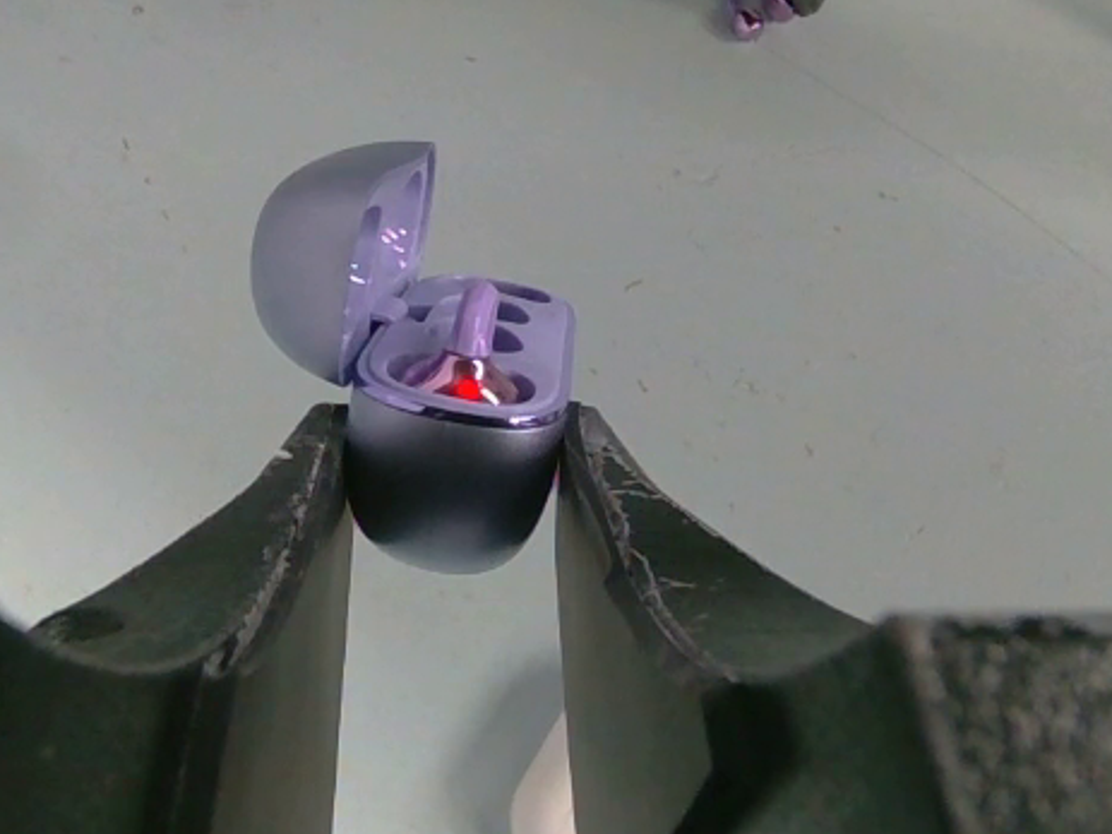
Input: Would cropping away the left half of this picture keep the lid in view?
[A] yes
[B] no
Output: [B] no
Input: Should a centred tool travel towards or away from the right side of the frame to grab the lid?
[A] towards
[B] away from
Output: [B] away from
